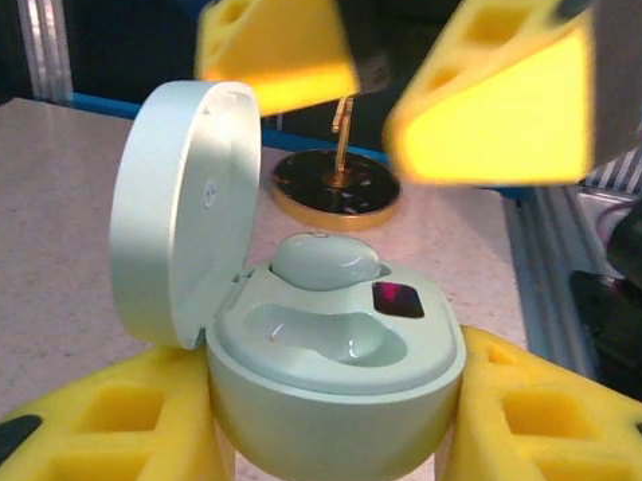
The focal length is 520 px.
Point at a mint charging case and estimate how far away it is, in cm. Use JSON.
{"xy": [341, 390], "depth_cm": 6.3}
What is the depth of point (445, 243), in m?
0.57
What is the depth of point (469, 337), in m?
0.08
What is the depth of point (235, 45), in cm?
14.3
